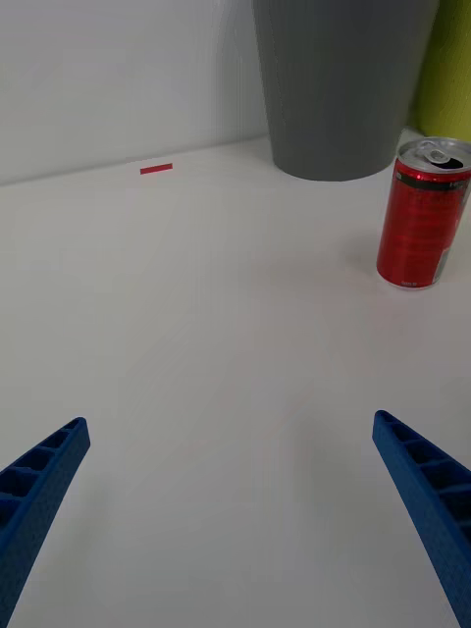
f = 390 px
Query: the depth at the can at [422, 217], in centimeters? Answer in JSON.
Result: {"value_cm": 26.4}
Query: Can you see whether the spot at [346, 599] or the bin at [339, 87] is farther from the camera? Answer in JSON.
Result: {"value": "bin at [339, 87]"}
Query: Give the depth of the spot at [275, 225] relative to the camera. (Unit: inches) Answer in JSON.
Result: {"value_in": 15.7}
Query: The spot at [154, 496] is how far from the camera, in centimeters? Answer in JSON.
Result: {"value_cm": 20.2}
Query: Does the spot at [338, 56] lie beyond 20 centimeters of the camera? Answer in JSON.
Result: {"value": true}
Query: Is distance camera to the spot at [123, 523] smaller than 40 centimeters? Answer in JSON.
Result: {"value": true}
